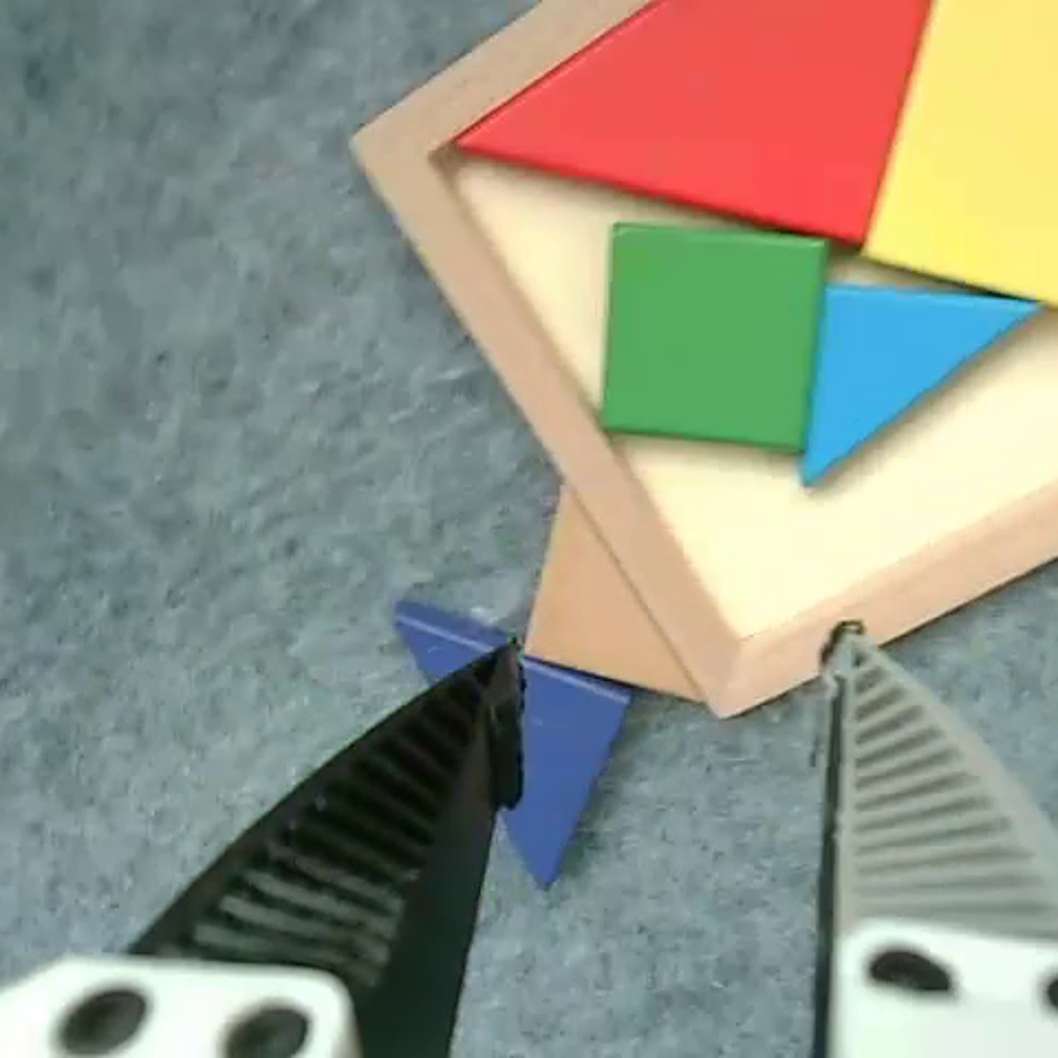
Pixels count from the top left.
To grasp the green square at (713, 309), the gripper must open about 3.5 cm.
